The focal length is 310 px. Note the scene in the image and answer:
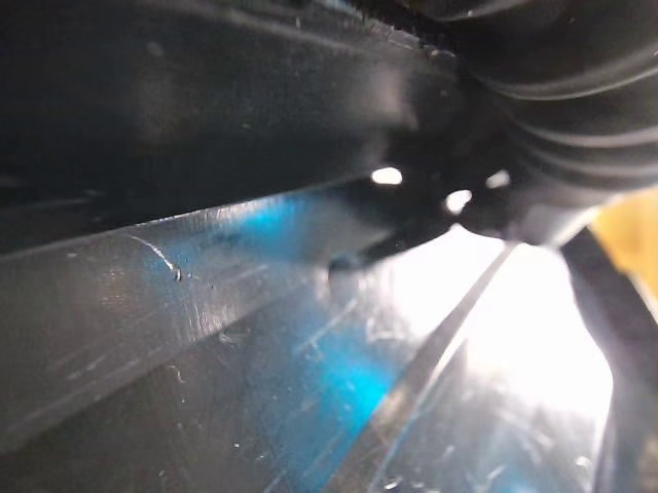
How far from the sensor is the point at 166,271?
0.068 m

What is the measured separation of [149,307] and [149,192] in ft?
0.078

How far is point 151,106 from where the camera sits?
47mm

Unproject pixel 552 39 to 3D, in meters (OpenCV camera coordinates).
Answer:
(0.028, -0.028, 0.040)

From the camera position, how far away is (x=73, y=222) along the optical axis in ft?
0.196

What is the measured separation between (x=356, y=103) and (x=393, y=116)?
0.012 m

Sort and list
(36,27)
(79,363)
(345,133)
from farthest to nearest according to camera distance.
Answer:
(345,133) > (79,363) > (36,27)

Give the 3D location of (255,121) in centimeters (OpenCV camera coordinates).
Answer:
(-1.6, -2.6, 5.9)

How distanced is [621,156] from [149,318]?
0.092 m

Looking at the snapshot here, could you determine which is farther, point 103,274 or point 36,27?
point 103,274

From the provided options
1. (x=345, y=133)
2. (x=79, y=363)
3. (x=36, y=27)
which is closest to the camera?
(x=36, y=27)

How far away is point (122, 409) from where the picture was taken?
54 millimetres

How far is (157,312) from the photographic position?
2.52 inches

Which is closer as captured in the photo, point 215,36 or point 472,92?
point 215,36

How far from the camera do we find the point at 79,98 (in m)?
0.042

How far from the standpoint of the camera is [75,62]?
0.037 metres

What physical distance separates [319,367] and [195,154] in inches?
2.30

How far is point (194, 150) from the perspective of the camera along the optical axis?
59 millimetres

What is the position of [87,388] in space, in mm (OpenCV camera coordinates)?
(-44, 23, 53)

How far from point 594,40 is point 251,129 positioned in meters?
0.054

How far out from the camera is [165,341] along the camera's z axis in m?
0.063

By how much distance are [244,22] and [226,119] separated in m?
0.015
